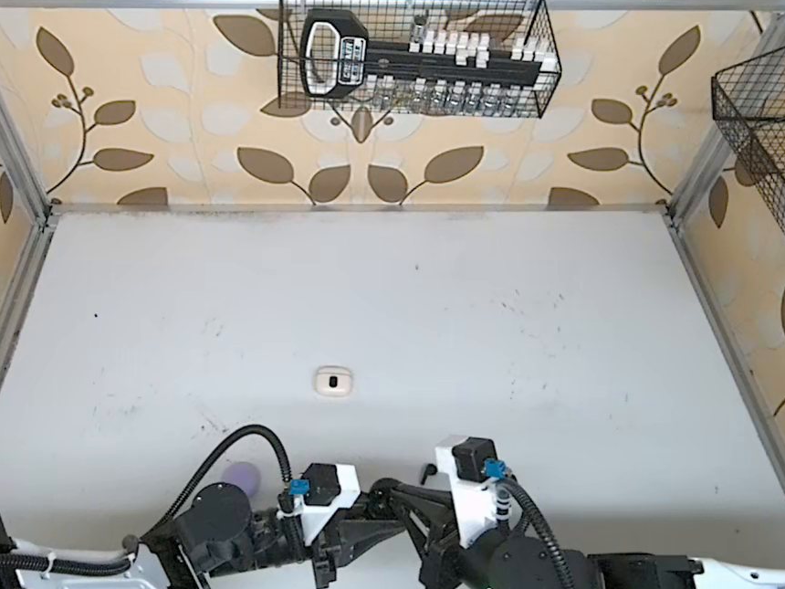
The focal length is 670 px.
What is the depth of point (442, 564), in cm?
58.6
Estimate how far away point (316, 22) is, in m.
0.81
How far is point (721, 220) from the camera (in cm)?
115.5
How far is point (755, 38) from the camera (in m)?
1.00
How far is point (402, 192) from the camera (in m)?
1.24
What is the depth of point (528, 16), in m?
0.95
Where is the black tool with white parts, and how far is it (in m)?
(338, 60), 0.857 m
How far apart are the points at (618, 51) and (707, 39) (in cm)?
12.8
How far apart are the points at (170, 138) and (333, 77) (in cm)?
38.5
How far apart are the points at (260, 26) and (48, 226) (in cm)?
55.5
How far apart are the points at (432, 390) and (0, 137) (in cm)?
81.8
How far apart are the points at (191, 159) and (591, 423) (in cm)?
77.3
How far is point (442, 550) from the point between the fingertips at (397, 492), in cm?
11.2
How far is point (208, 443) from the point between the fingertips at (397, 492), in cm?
20.5
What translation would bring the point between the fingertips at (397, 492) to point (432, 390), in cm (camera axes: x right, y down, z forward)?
8.6, -5.5, 29.7
